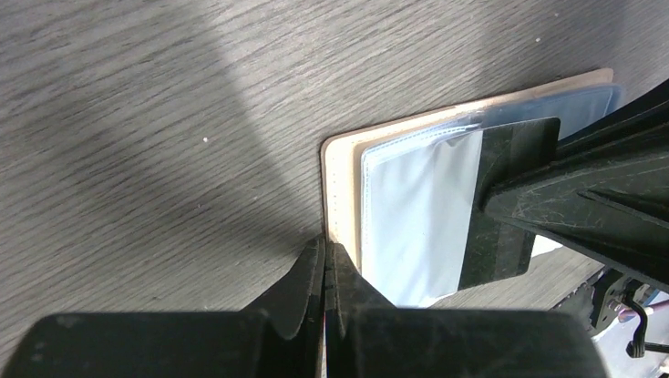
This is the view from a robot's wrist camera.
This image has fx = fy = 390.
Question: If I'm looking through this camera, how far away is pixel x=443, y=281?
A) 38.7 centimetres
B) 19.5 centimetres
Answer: B

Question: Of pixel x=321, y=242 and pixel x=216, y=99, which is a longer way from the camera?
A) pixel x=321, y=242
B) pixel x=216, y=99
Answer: A

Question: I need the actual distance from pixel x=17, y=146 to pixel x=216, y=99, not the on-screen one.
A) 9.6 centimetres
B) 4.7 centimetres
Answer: B

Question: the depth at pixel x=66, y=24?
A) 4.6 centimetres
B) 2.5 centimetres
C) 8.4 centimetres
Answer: C

